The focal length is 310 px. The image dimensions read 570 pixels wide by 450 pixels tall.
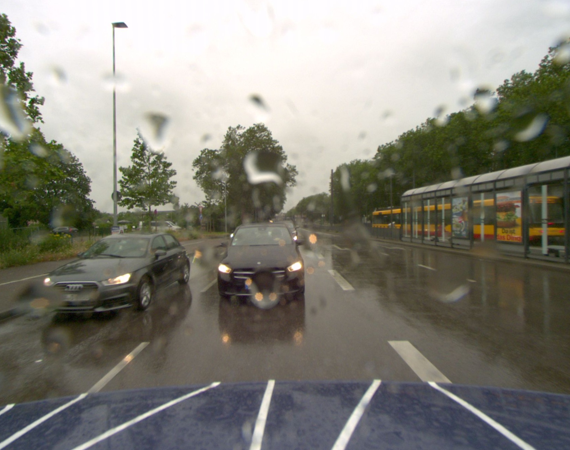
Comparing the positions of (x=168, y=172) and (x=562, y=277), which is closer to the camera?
(x=562, y=277)

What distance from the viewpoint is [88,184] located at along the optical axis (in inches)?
2039

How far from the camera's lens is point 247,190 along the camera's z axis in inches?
1975

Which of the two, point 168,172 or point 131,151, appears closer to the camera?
point 131,151

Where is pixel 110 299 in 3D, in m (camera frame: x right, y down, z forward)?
(-2.86, 1.21, 4.97)

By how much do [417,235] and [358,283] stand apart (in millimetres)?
11181

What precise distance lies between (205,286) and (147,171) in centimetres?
1580

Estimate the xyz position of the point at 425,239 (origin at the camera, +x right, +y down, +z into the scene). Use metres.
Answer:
(7.54, 0.79, 17.31)

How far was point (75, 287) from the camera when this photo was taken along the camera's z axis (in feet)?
16.2

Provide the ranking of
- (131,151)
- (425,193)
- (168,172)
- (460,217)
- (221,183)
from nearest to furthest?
(460,217)
(425,193)
(131,151)
(168,172)
(221,183)

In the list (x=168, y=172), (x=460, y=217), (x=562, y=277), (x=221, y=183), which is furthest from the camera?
(x=221, y=183)

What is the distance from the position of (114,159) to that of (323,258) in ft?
39.8

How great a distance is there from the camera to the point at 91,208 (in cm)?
5095

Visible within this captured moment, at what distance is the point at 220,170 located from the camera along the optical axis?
50215mm

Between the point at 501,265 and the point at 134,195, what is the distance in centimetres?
2037

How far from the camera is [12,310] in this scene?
5.76 metres

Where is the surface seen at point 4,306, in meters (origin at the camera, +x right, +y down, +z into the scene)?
(-5.58, 1.62, 5.97)

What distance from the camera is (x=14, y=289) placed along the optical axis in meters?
7.55

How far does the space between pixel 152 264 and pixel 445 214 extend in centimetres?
1384

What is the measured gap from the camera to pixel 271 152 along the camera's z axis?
2055 inches

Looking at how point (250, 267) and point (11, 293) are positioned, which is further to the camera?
point (11, 293)

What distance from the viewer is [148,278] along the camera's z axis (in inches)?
230

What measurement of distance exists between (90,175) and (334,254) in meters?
55.4
